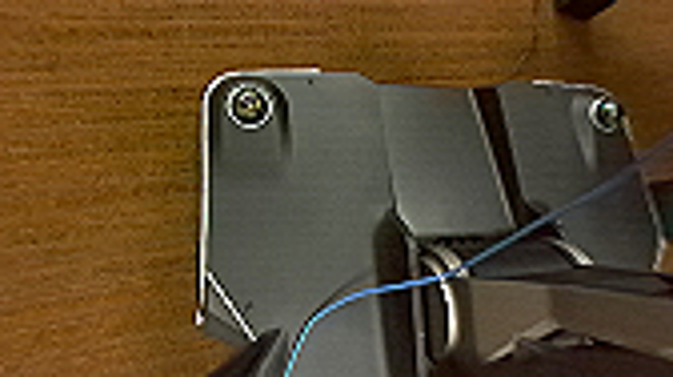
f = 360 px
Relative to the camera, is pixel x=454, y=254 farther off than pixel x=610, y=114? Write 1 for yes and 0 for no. 0
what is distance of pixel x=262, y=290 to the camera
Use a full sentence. Along the camera's viewing axis, pixel x=262, y=290 is 0.405 m out.
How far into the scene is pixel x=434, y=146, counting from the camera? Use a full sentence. Measured from the camera, pixel x=434, y=146 is 0.540 m away.
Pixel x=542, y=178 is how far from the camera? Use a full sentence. The camera depth at pixel x=542, y=178 is 0.534 m.
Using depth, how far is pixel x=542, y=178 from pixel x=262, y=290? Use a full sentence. The distance separating pixel x=542, y=178 and pixel x=262, y=290 is roughly 0.427 m.
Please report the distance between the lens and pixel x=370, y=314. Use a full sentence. Pixel x=370, y=314 appears at a camera distance of 0.404 m.
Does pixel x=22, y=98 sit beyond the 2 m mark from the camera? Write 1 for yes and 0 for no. 0
